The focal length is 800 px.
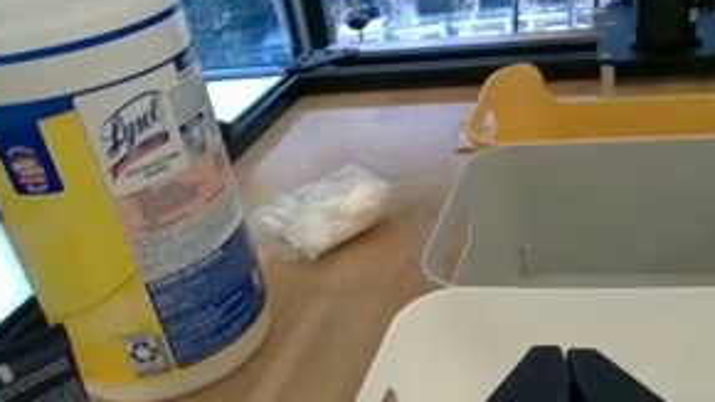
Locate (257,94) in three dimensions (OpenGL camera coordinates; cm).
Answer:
(-9.1, 10.0, -79.2)

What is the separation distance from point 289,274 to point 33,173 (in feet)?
0.60

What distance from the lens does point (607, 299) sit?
0.28 meters

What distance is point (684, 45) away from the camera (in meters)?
0.69

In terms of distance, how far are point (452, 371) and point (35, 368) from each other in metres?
0.15

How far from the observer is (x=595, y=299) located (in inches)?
10.91

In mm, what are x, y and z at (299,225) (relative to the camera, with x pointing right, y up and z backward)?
(-35, -17, -527)

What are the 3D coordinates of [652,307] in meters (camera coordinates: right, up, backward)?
(0.105, -0.038, -0.271)

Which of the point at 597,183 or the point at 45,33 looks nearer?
the point at 45,33

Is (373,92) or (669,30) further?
(373,92)

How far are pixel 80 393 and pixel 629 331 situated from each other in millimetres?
204

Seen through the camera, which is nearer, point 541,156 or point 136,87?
point 136,87

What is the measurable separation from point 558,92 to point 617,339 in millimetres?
476

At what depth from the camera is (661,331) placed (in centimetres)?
27.4

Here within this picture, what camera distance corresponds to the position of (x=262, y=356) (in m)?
0.44

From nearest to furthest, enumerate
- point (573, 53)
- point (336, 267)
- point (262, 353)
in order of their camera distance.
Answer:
point (262, 353) → point (336, 267) → point (573, 53)

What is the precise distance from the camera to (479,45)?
2.718ft

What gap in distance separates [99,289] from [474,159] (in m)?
0.19

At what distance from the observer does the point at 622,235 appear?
40.8cm

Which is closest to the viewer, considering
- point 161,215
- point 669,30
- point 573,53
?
point 161,215

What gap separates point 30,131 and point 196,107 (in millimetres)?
70

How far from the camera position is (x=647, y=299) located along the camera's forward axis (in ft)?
0.89

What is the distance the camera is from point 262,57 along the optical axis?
3.56 meters
